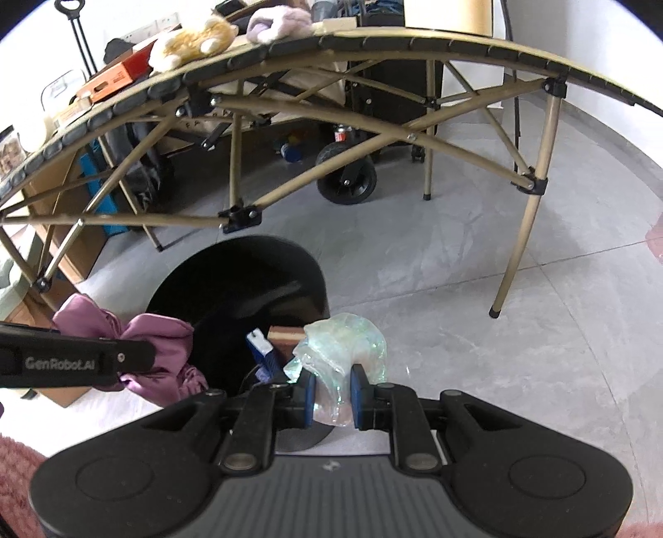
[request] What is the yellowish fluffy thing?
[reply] A plush toy
[request] Which is nearer in depth, the point located at (263, 352) or the purple cloth located at (170, 343)?
[reply] the purple cloth
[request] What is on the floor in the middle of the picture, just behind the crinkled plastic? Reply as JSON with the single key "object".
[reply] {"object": "black bin"}
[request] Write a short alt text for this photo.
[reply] Robot gripper holding clear plastic indoors
[request] How far into the scene is pixel (290, 202), counting from the camera?
[reply] approximately 89.9 cm
[request] Work out how far the bin located at (249, 282) is from the camera's viewpoint.
[reply] approximately 43.7 cm
[request] How long would a straight line from the purple cloth located at (170, 343) to the bin located at (249, 282) be?
[reply] approximately 24.9 cm
